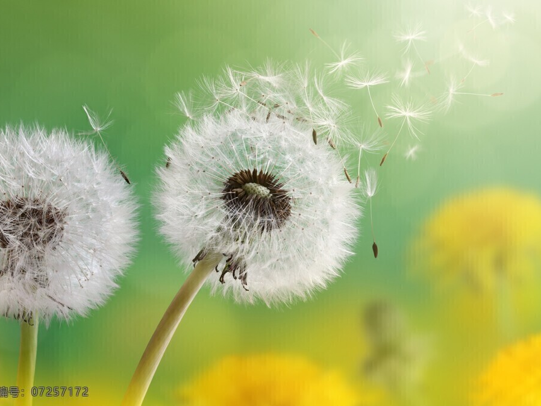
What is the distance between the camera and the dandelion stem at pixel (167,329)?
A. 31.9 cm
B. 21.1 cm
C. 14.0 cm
C. 14.0 cm
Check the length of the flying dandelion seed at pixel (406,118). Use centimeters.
1.5 cm
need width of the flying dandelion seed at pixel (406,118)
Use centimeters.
0.9 cm
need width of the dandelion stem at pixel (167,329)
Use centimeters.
0.3 cm
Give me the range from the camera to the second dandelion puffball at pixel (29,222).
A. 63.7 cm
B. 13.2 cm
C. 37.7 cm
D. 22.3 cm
B. 13.2 cm
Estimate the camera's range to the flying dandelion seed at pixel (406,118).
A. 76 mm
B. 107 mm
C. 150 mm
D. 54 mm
C. 150 mm
